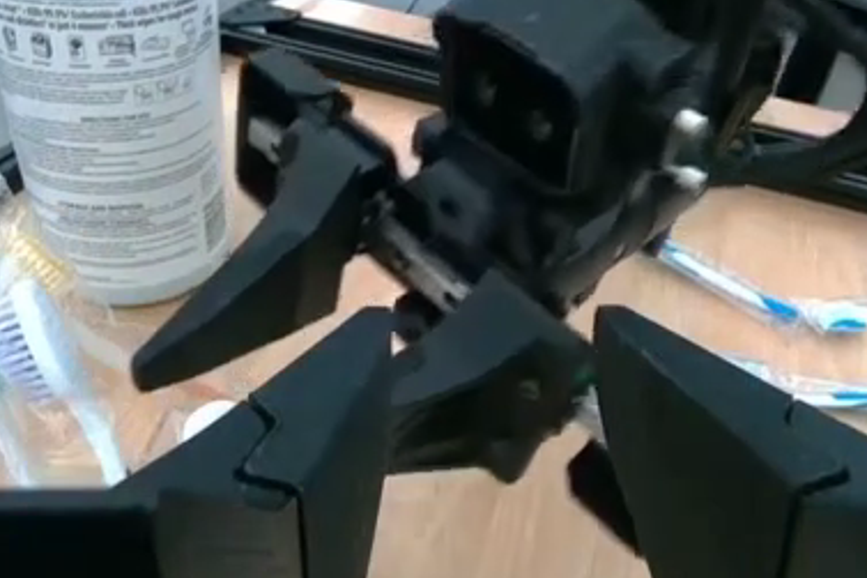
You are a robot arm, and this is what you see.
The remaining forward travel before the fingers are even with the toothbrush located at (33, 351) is 51 millimeters.
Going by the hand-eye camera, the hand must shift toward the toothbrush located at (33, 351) down.
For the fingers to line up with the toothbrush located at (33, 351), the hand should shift 99 millimeters left.
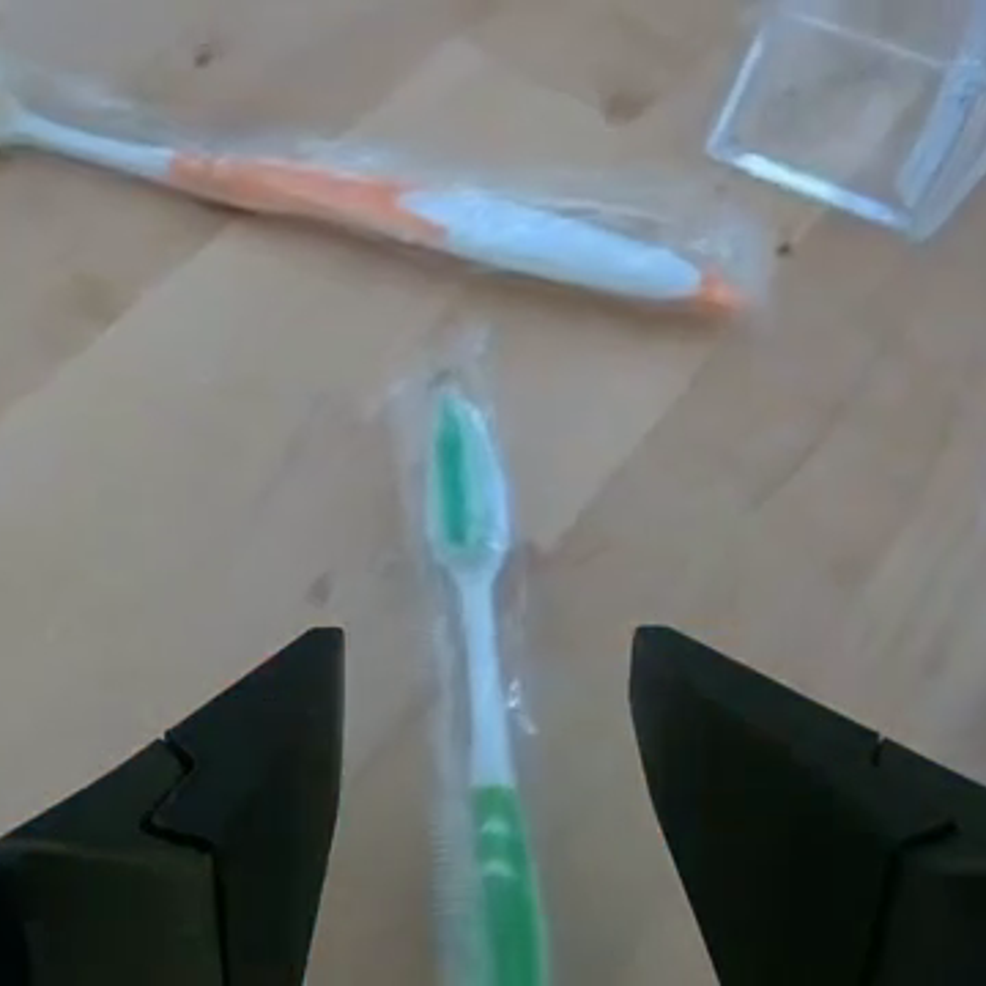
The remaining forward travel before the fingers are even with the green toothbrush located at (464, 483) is 51 millimeters.
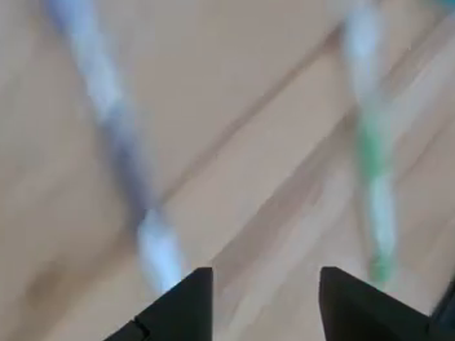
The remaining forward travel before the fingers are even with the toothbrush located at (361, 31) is 193 millimeters.
